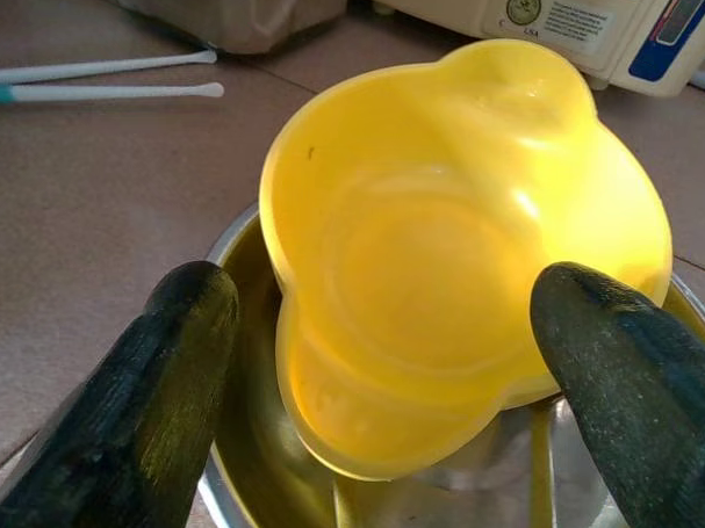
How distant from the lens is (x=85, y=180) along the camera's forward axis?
203 millimetres

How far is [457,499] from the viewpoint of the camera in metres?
0.135

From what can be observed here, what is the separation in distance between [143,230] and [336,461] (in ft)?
0.422

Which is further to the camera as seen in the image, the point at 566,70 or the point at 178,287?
the point at 566,70

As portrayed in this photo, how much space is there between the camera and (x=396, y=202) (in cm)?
17.0

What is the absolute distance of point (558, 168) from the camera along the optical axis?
0.531 ft

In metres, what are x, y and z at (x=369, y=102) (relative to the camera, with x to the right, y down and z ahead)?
(0.006, -0.054, 0.154)

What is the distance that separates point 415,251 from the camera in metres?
0.167

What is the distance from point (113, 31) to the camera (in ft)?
0.931

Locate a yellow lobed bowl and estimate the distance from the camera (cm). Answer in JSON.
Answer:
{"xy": [461, 251], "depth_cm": 16.9}

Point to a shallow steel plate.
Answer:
(246, 449)

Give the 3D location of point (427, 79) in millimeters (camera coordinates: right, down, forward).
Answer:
(26, -63, 158)

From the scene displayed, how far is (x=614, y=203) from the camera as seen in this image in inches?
5.86

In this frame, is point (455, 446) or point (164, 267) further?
point (164, 267)

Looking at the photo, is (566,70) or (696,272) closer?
(566,70)

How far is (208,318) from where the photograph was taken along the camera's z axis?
0.083 metres

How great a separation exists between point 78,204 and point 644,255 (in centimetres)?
21.0

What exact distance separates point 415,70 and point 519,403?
0.360ft

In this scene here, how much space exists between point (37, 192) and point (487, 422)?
19.6 centimetres
